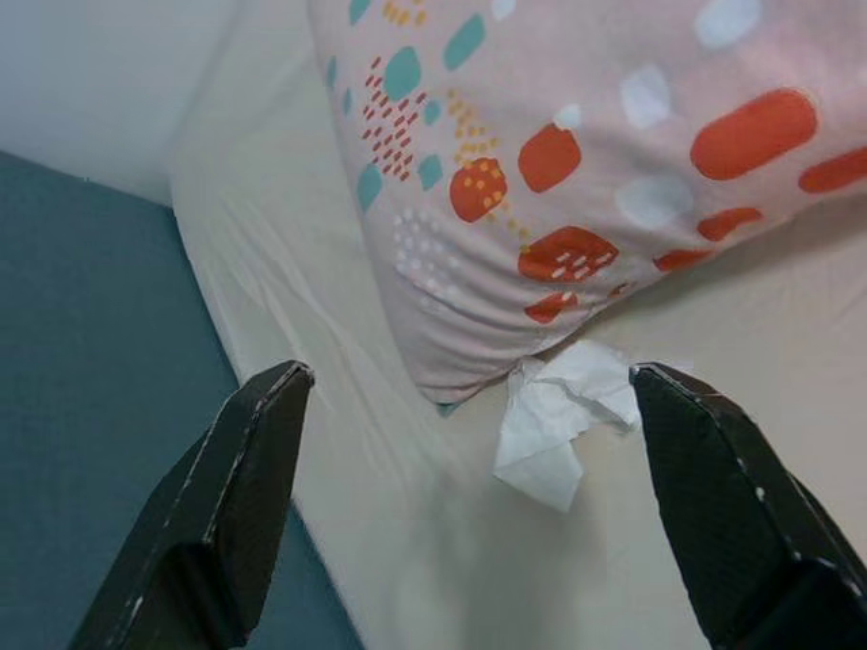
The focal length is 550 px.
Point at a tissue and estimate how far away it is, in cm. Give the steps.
Location: (556, 413)
Opposite edges: (506, 482), (615, 353)
Span in pixels = √((615 - 506)² + (482 - 353)²) = 169 px
Actual span ≈ 11.1 cm
Distance from the camera = focal length · actual span / span in pixels = 550 · 11.1 / 169 = 36.1 cm
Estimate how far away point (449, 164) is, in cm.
28.9
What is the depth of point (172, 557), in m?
0.07
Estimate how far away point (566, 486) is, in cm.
34.6
